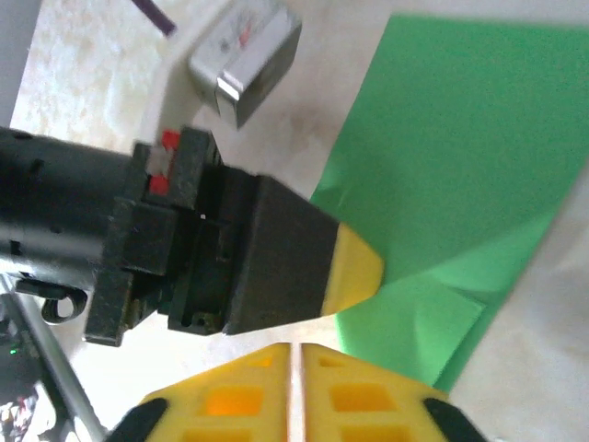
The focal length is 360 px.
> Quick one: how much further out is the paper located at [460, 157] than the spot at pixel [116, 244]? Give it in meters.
0.049 m
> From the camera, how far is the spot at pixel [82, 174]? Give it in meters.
0.123 m
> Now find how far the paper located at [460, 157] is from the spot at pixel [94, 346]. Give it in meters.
0.315 m
